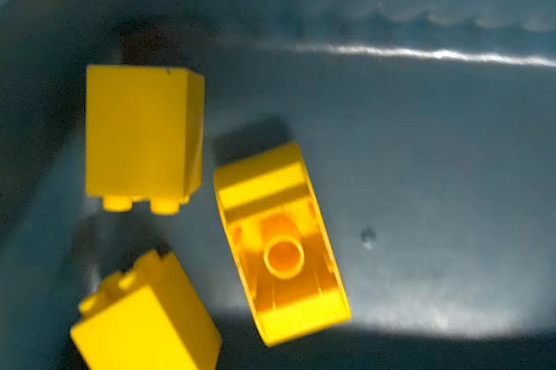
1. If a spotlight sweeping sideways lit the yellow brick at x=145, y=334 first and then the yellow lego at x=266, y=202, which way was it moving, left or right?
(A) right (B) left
A
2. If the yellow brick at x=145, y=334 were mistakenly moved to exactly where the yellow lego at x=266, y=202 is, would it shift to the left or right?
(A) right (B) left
A
